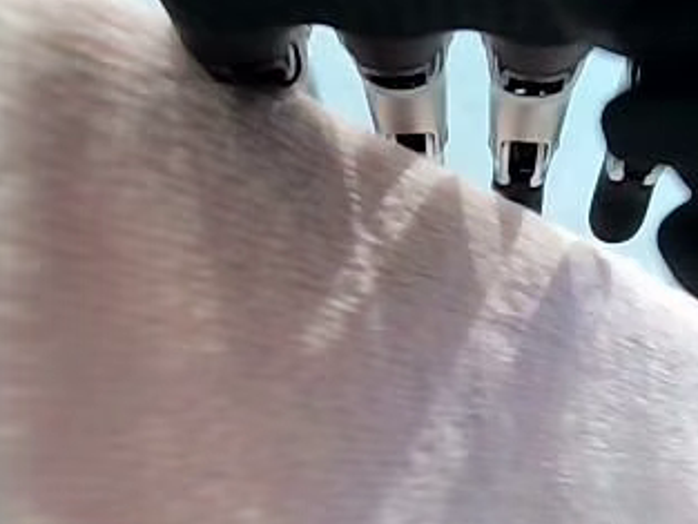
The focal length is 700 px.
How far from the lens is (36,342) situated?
0.393ft

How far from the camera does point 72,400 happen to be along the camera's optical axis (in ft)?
0.400

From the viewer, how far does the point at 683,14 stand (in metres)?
0.054

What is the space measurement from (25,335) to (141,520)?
0.036 m

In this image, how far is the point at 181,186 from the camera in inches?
5.09

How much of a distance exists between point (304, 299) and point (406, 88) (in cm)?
4.5

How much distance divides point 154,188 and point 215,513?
58 millimetres

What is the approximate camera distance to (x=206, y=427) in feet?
0.426

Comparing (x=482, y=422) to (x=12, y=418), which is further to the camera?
(x=482, y=422)

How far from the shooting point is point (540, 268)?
0.544 feet

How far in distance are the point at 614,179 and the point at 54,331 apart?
11.3 centimetres

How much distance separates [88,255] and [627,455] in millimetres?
142

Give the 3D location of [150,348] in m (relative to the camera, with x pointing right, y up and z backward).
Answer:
(-0.033, -0.015, -0.126)

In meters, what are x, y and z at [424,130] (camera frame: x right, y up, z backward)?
(0.017, 0.028, -0.156)

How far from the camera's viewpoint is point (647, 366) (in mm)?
182

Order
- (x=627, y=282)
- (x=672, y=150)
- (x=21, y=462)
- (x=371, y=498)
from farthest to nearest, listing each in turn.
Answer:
1. (x=627, y=282)
2. (x=371, y=498)
3. (x=21, y=462)
4. (x=672, y=150)

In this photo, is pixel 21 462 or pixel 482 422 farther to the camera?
pixel 482 422

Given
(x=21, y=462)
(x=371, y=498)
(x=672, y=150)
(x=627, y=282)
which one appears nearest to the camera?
(x=672, y=150)

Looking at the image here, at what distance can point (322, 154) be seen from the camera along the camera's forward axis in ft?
0.457

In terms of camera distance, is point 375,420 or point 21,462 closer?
point 21,462

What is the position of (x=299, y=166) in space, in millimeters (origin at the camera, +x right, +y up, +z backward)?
(-8, 17, -137)

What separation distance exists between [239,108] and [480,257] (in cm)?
5.9

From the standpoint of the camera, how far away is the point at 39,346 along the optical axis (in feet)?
0.394
